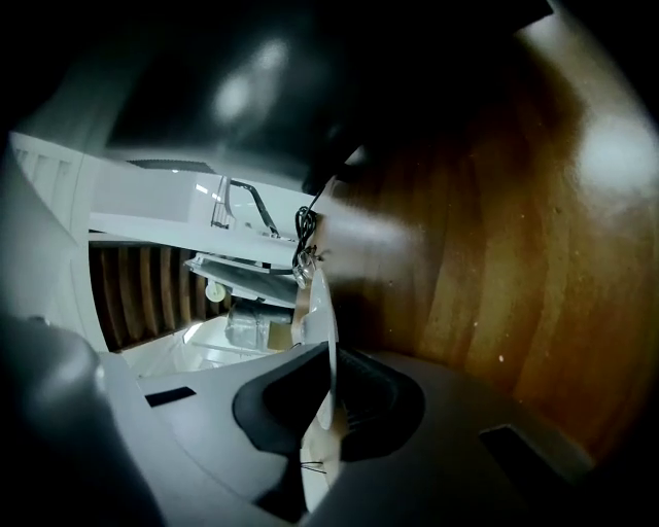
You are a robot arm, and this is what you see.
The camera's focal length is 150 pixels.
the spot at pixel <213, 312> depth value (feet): 9.7
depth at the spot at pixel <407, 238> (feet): 0.5
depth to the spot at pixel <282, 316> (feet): 7.8
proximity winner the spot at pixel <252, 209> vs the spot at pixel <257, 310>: spot at pixel <252, 209>
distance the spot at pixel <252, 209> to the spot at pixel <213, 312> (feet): 9.7
